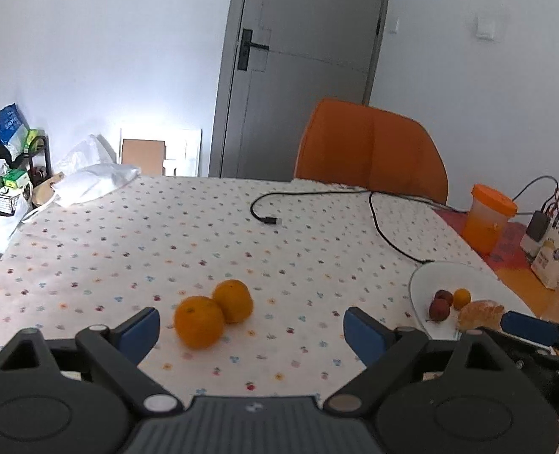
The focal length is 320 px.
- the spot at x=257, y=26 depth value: 1418 millimeters
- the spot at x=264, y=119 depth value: 1694 millimeters
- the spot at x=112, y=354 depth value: 73 millimeters
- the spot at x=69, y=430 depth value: 41 millimeters
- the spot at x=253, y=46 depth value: 1469 millimeters
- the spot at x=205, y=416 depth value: 53 millimeters
